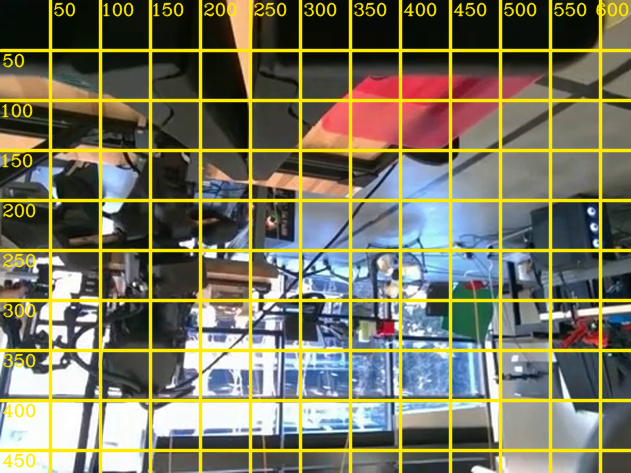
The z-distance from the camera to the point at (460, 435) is eighteen feet.
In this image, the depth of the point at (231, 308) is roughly seven feet.
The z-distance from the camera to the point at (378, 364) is seventeen feet.
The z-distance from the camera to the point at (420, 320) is eighteen feet.
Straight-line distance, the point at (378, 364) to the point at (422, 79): sixteen feet.
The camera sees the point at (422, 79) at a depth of two feet.
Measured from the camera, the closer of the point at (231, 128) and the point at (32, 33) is the point at (32, 33).
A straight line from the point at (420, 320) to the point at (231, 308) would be twelve feet long.
